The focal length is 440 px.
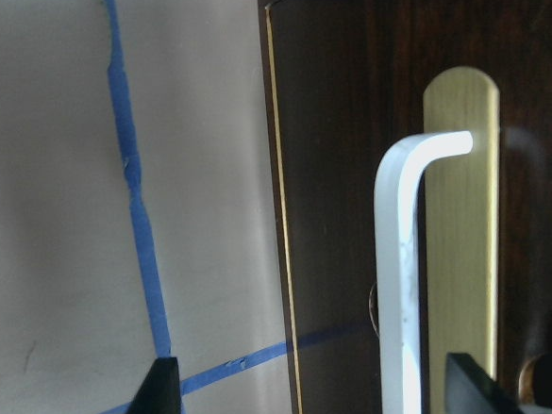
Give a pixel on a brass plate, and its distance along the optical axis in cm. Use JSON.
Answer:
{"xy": [462, 263], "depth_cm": 15.8}

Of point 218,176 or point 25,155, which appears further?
point 218,176

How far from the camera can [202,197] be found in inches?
10.97

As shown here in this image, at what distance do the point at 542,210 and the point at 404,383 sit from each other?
78 mm

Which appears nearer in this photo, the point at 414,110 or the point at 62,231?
the point at 414,110

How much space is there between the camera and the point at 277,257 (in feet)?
1.026

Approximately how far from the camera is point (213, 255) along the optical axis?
11.41 inches

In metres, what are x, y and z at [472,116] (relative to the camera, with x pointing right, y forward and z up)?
(0.067, 0.149, 0.031)

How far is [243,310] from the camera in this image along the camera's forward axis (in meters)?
0.309

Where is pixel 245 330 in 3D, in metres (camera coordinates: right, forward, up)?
(-0.021, 0.312, -0.087)

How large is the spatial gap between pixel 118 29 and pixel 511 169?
20.6cm

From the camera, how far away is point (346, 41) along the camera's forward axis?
8.20 inches

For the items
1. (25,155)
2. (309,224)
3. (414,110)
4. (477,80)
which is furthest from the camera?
(309,224)

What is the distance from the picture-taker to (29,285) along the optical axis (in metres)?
0.242

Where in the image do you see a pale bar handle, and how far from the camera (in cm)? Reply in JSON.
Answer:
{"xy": [395, 291], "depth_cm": 15.8}

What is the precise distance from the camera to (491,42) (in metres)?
0.145

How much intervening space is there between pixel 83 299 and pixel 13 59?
0.134 metres

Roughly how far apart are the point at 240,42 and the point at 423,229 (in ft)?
0.554

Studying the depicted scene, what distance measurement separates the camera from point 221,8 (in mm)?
262
